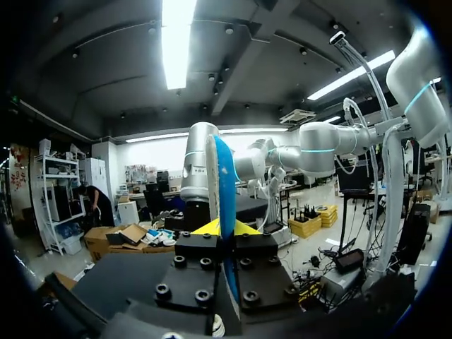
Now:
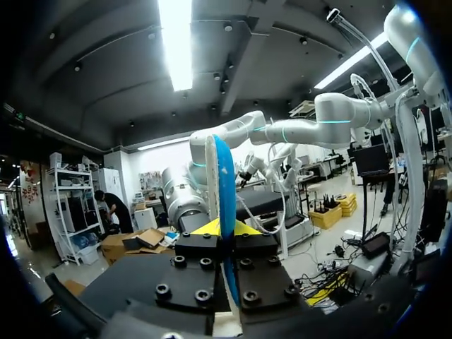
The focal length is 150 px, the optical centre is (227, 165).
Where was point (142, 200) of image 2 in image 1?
[126, 192]
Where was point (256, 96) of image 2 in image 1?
[248, 99]
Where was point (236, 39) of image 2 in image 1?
[235, 42]
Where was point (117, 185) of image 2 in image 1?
[103, 176]
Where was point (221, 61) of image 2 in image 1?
[217, 63]
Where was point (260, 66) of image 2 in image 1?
[256, 71]
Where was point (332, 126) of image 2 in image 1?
[314, 155]
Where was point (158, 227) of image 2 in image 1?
[140, 221]
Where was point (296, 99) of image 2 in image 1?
[288, 107]
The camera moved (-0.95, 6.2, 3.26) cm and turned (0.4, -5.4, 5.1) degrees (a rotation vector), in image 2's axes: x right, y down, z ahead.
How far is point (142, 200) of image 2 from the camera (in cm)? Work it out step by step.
In image 1: (126, 192)
Lens distortion: too large to triangulate
Estimated depth ≈ 403.3 cm
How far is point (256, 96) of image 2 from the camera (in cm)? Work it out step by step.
In image 1: (248, 99)
Lens distortion: too large to triangulate
Estimated depth ≈ 432.2 cm
